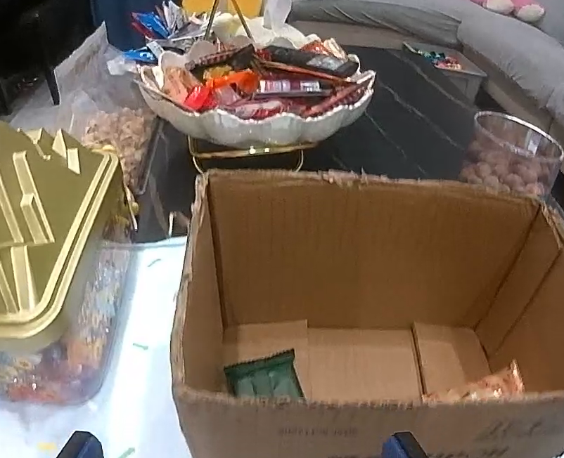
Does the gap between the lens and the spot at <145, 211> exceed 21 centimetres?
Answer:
yes
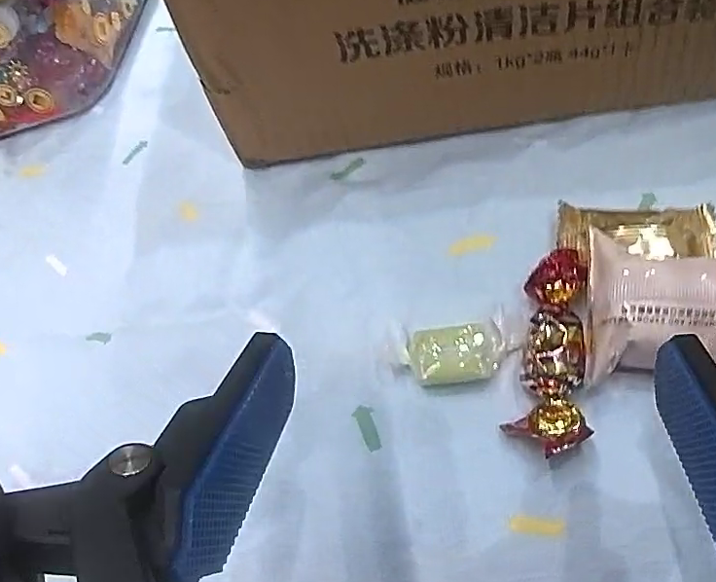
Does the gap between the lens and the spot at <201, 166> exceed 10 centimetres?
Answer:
yes
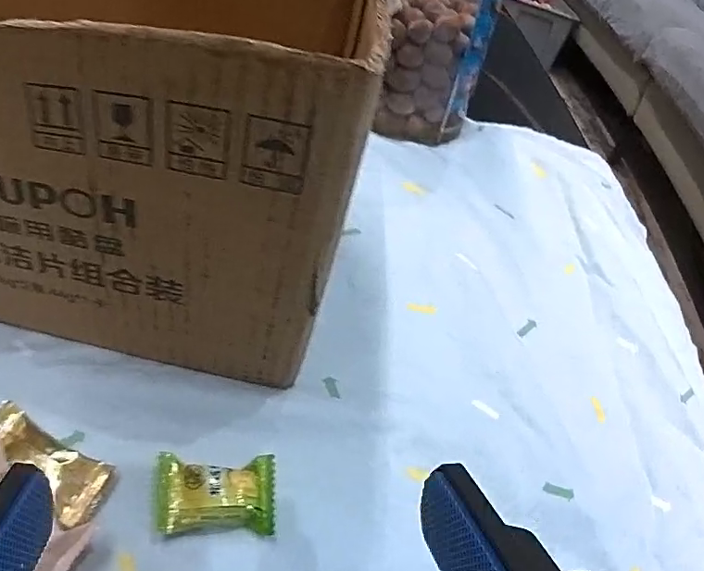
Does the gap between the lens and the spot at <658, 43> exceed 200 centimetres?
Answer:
no
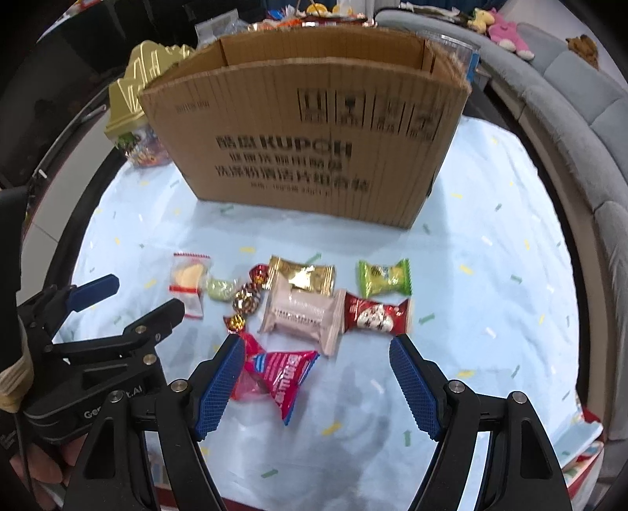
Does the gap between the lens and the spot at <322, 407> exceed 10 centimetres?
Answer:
yes
